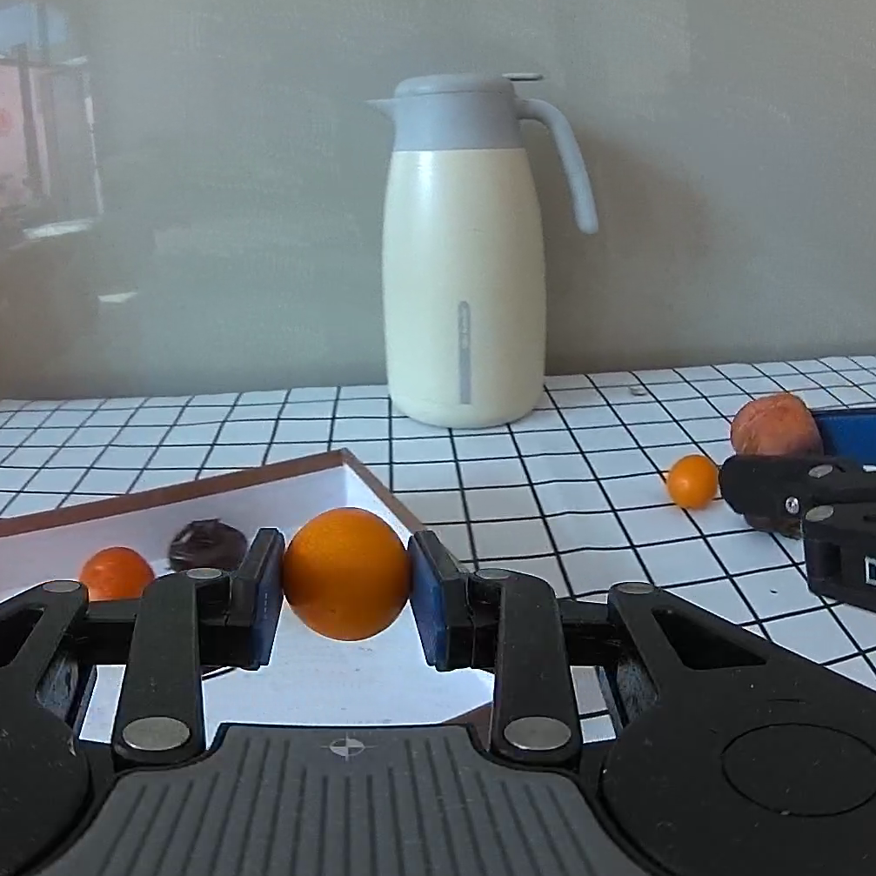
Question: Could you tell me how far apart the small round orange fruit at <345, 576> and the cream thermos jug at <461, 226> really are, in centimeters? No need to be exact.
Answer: 37 cm

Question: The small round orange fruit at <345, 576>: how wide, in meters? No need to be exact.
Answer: 0.03 m

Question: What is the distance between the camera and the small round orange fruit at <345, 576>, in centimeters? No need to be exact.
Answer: 13 cm

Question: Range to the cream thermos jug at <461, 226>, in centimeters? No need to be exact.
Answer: 46 cm

